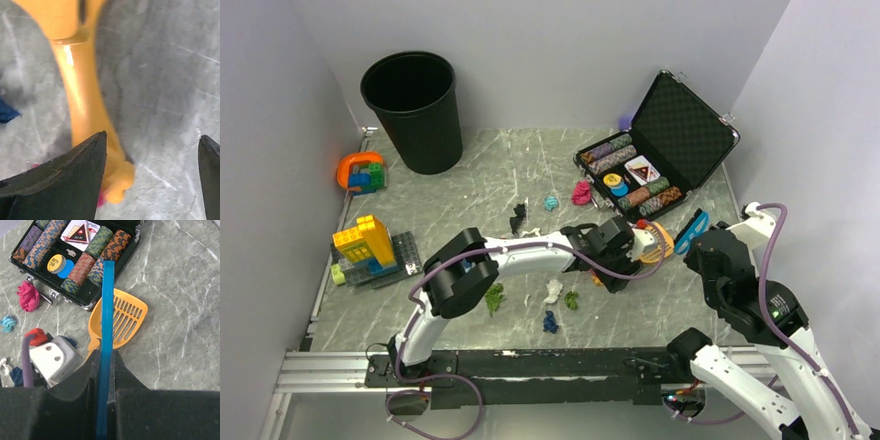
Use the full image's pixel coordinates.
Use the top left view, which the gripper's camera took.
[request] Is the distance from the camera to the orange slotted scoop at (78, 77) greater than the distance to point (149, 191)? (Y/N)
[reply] N
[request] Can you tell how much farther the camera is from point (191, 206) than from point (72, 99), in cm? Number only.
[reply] 4
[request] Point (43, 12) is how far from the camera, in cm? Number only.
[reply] 13
